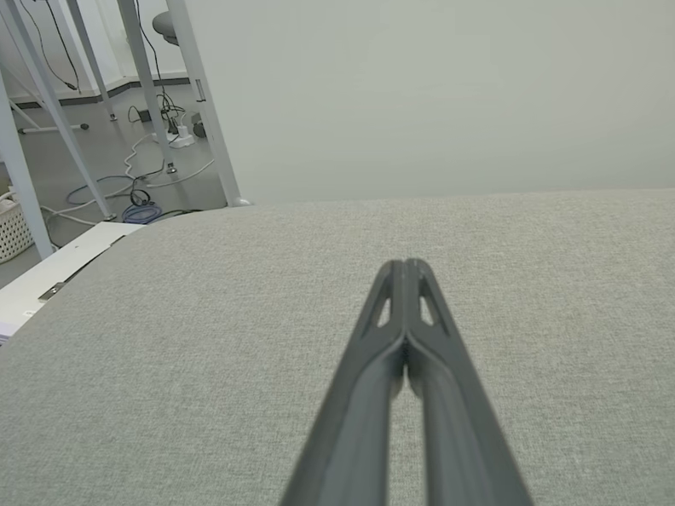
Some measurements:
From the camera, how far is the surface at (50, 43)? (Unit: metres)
2.36 metres, roughly.

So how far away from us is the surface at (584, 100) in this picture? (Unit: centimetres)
Looks like 59 centimetres.

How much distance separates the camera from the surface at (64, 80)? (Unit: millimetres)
2503 millimetres.

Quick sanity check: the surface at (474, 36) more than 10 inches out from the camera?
yes

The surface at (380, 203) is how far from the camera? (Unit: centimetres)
I'd estimate 48 centimetres.

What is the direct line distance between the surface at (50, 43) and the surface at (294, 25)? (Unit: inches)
Roughly 96 inches.

